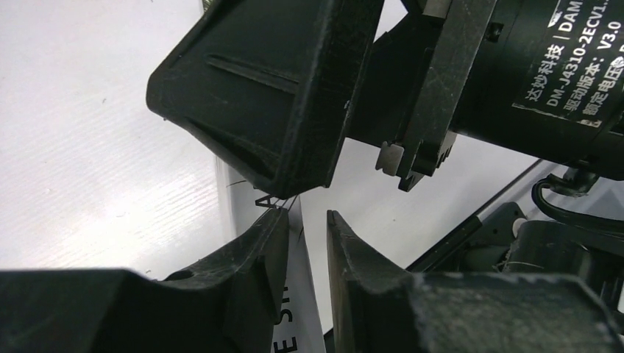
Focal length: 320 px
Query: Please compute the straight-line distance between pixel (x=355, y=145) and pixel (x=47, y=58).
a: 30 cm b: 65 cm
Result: a: 30 cm
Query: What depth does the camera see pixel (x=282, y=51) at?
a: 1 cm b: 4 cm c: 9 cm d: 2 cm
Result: c: 9 cm
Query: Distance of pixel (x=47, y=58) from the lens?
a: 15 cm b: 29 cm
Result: b: 29 cm
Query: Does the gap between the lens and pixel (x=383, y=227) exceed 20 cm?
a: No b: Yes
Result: b: Yes
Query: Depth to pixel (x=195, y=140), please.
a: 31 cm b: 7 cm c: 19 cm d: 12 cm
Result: a: 31 cm
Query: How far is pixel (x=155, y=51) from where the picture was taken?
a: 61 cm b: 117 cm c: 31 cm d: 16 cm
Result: c: 31 cm
